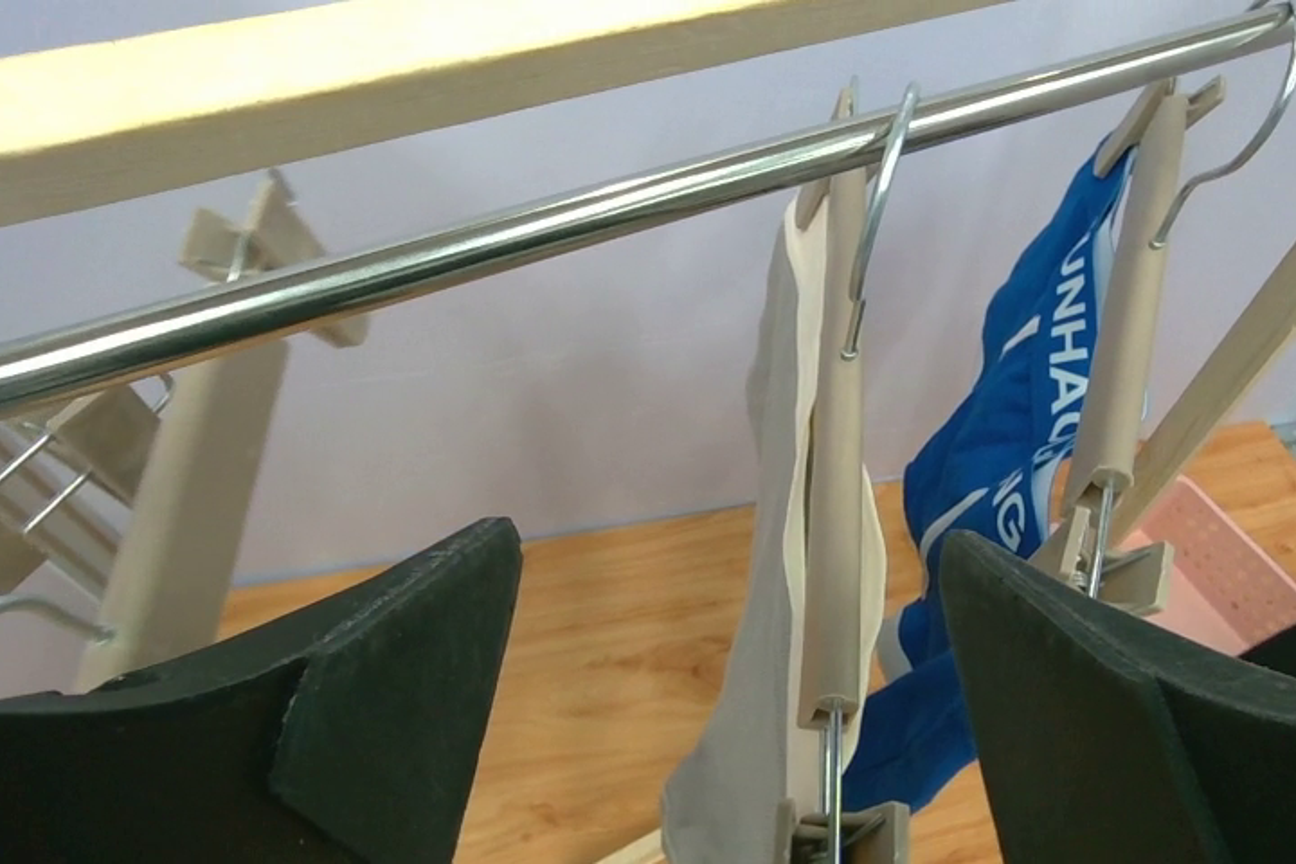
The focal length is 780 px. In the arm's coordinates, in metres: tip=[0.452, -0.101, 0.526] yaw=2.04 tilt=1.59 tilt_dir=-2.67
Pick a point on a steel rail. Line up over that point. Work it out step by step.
Steel rail: pixel (486, 243)
Where the gripper would land: below the picture
Gap right in the picture ≈ -0.039 m
Gap up in the picture ≈ 0.022 m
Picture right, in the arm's axes = (cos(yaw), sin(yaw)) = (cos(2.04), sin(2.04)) = (-0.452, 0.892)
Picture up, in the arm's axes = (-sin(yaw), cos(yaw)) = (-0.892, -0.452)
Move = gap right × picture right + gap up × picture up = -0.039 × (-0.452, 0.892) + 0.022 × (-0.892, -0.452) = (-0.002, -0.045) m
New position = tip + move = (0.452, -0.101) + (-0.002, -0.045) = (0.450, -0.146) m
Length of the move = √((-0.002)² + (-0.045)²) = 0.045 m
Lined up to begin with (within 0.02 m)? 0.045 ≥ 0.02, so no
